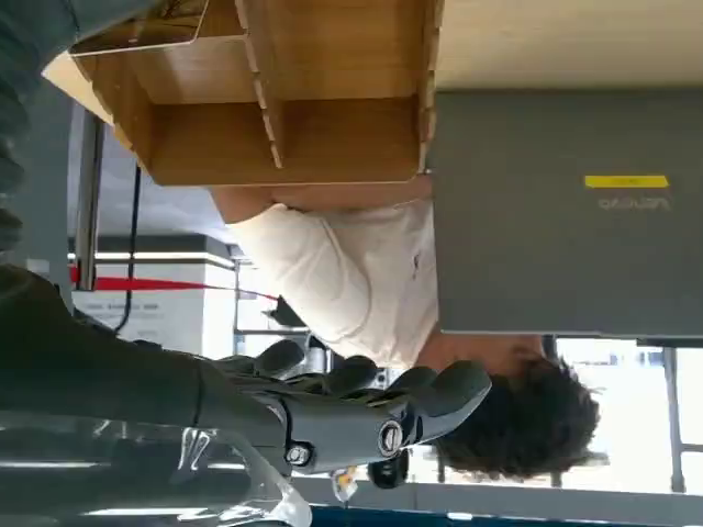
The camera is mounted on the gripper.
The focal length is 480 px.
Prompt: what is distance of point (486, 127) to the camera
(A) 18 inches
(B) 13 inches
(C) 9 inches
Response: (A)

Prompt: So which is further, point (643, 123) or point (218, 32)?
(A) point (218, 32)
(B) point (643, 123)
Response: (B)

Prompt: Range to point (683, 265)?
(A) 16 inches
(B) 32 inches
Response: (A)

